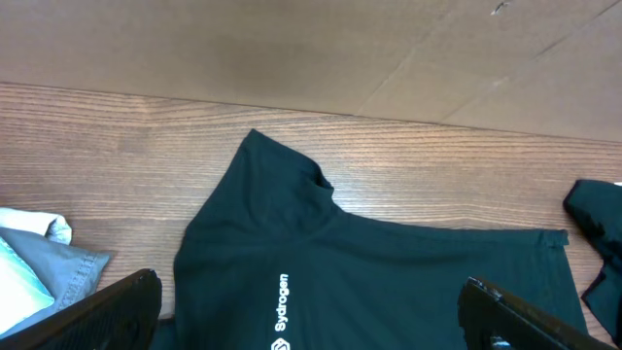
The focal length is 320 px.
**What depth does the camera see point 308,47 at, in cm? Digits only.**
32.0

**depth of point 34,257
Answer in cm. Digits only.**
29.7

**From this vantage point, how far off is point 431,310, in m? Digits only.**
0.422

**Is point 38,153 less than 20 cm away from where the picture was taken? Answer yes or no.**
No.

